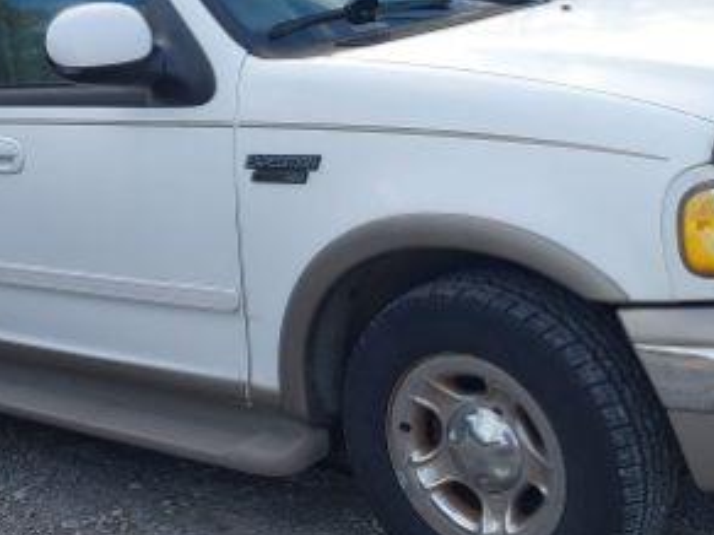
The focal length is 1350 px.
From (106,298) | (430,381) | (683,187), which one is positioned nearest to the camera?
(683,187)

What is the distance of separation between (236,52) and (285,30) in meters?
0.15

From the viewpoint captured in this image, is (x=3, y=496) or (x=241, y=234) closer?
(x=241, y=234)

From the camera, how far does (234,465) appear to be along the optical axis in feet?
11.9

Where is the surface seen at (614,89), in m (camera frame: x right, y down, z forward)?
(0.56, -0.38, 2.92)

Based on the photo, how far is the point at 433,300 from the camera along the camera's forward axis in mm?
3210

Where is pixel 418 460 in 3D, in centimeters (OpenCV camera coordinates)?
(16, 49, 340)

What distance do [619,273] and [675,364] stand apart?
0.74 feet

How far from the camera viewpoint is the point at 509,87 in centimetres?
303

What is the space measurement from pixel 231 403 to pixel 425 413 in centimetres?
67

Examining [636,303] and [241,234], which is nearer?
[636,303]

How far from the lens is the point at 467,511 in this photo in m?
3.40

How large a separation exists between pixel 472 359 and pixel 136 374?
49.1 inches

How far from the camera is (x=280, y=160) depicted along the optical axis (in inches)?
135

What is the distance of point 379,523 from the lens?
3.87m

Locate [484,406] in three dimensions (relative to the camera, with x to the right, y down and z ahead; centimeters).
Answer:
(31, 33, 323)

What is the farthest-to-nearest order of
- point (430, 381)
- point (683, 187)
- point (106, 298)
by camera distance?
1. point (106, 298)
2. point (430, 381)
3. point (683, 187)

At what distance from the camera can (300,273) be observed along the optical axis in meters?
3.42

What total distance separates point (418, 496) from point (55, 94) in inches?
63.0

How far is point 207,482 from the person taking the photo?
4.47 m

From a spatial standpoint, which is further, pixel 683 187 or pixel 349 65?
pixel 349 65

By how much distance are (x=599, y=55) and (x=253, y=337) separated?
1.18 metres

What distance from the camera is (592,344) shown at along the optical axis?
3008 mm
